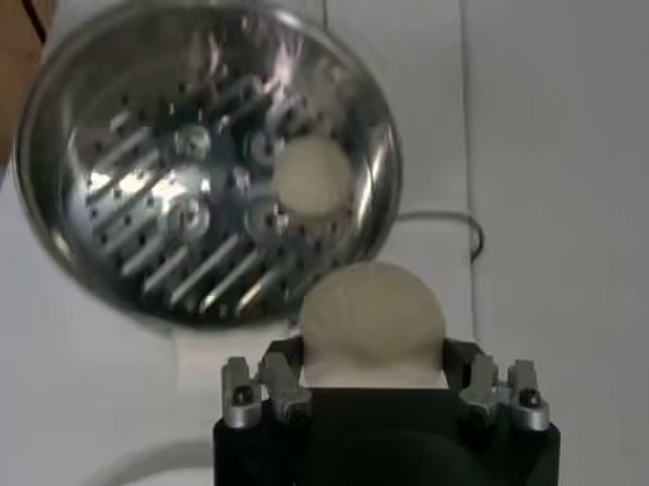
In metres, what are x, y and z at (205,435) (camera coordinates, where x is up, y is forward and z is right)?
(-0.215, 0.490, -0.132)

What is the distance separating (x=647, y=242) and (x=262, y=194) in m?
0.657

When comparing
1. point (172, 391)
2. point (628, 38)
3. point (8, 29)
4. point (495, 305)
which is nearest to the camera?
point (172, 391)

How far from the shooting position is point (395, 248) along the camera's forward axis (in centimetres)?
60.3

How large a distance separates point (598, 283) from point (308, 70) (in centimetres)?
54.7

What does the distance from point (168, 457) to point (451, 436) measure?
43.2cm

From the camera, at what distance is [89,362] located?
19.28 inches

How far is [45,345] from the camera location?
19.18 inches

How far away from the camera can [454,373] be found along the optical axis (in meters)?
0.201

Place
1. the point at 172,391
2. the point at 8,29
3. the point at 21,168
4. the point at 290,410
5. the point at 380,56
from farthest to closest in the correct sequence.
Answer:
the point at 8,29, the point at 380,56, the point at 172,391, the point at 21,168, the point at 290,410

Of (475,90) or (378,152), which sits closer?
(378,152)

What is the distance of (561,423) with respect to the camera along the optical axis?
57.1 centimetres

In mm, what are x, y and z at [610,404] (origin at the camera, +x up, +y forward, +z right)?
(-233, 592, 411)

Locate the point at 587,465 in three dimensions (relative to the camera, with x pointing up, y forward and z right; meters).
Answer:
(-0.303, 0.561, 0.358)

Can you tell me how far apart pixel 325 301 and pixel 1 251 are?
458mm

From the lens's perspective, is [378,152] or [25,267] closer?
[378,152]

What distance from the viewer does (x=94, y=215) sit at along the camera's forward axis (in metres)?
0.398

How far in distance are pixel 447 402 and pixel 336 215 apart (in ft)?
0.916

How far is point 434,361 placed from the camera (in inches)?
8.62

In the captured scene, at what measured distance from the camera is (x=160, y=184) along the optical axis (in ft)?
1.367

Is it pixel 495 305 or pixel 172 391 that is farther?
pixel 495 305

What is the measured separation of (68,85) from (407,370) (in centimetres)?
35.8

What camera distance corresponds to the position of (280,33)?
0.420 metres
